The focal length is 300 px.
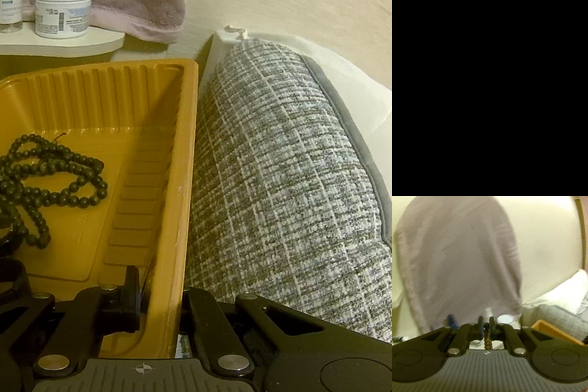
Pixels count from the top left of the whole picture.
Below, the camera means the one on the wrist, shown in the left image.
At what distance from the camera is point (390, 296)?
0.135 meters

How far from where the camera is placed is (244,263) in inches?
7.09

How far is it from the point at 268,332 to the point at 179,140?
11.5 centimetres

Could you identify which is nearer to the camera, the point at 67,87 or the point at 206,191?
the point at 206,191

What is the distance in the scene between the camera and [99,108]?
10.81 inches

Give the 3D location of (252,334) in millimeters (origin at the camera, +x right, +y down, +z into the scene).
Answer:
(16, 36, 73)

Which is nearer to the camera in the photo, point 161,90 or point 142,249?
point 142,249

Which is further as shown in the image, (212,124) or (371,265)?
(212,124)

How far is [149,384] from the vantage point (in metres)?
0.049

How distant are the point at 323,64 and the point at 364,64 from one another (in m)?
0.204

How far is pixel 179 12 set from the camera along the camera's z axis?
1.013ft

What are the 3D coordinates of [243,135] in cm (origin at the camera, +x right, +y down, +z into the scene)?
(3.4, -4.2, 21.1)

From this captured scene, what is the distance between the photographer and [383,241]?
160 mm

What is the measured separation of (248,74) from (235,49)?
49mm

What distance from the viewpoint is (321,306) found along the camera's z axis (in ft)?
0.477

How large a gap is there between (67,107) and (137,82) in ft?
0.251

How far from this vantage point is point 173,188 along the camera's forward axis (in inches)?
5.26
